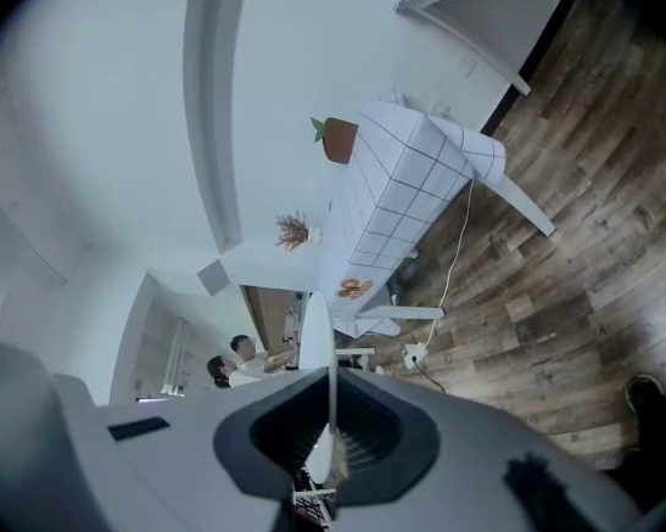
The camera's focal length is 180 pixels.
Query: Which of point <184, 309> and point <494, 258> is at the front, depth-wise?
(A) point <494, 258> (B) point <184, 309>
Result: (A)
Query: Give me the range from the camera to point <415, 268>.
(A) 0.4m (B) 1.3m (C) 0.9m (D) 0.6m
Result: (B)
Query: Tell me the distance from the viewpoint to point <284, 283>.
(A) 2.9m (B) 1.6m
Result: (B)
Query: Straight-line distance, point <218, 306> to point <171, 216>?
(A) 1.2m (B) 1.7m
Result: (B)
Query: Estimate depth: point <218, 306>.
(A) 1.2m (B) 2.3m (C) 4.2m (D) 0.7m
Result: (B)
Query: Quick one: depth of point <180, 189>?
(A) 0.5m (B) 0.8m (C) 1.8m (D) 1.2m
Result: (B)
